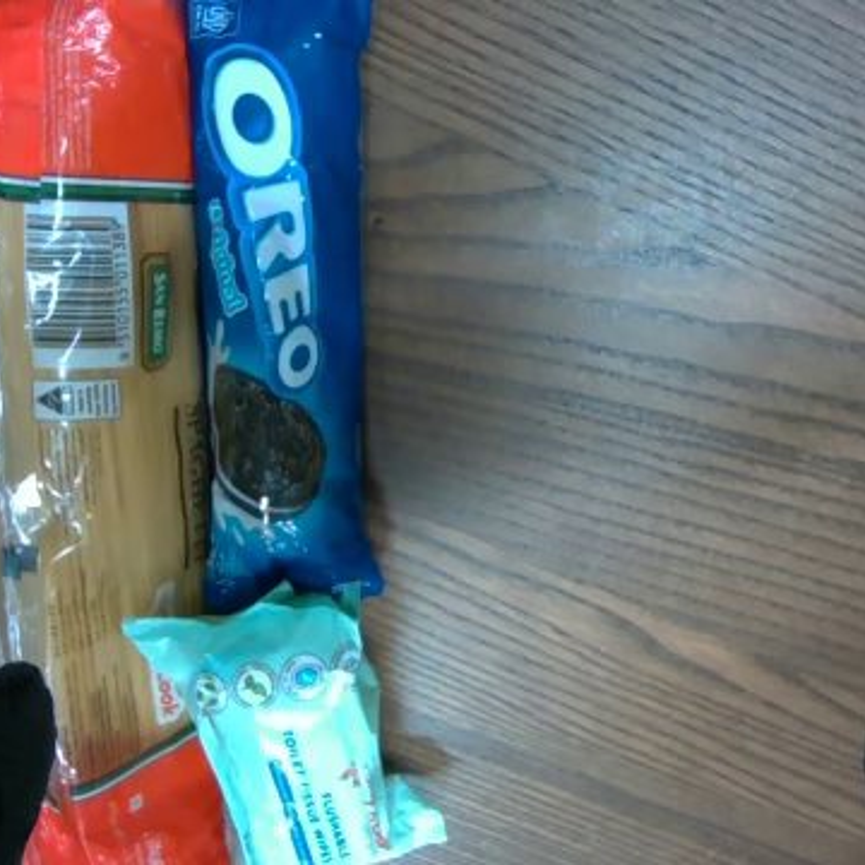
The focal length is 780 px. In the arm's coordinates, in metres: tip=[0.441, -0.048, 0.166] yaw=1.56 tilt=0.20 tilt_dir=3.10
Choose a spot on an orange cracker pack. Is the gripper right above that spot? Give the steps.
Orange cracker pack: pixel (49, 75)
Going straight down, the gripper lands at: (445, 404)
Gap right in the image ≈ -0.098 m
Gap up in the image ≈ 0.092 m
Image right, in the arm's axes = (cos(yaw), sin(yaw)) = (cos(1.56), sin(1.56)) = (0.011, 1.000)
Image up, in the arm's axes = (-sin(yaw), cos(yaw)) = (-1.000, 0.011)
Move = gap right × image right + gap up × image up = -0.098 × (0.011, 1.000) + 0.092 × (-1.000, 0.011) = (-0.093, -0.097) m
Goal = tip + move = (0.441, -0.048) + (-0.093, -0.097) = (0.348, -0.145) m
Distance to move = √((-0.093)² + (-0.097)²) = 0.134 m
Lined up (within 0.02 m)? 0.134 ≥ 0.02, so no
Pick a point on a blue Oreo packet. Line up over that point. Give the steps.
Blue Oreo packet: pixel (272, 46)
Going straight down, the gripper lands at: (445, 404)
Gap right in the image ≈ -0.045 m
Gap up in the image ≈ 0.102 m
Image right, in the arm's axes = (cos(yaw), sin(yaw)) = (cos(1.56), sin(1.56)) = (0.011, 1.000)
Image up, in the arm's axes = (-sin(yaw), cos(yaw)) = (-1.000, 0.011)
Move = gap right × image right + gap up × image up = -0.045 × (0.011, 1.000) + 0.102 × (-1.000, 0.011) = (-0.102, -0.044) m
Goal = tip + move = (0.441, -0.048) + (-0.102, -0.044) = (0.339, -0.092) m
Distance to move = √((-0.102)² + (-0.044)²) = 0.111 m
Lined up before moving (within 0.02 m)? 0.111 ≥ 0.02, so no
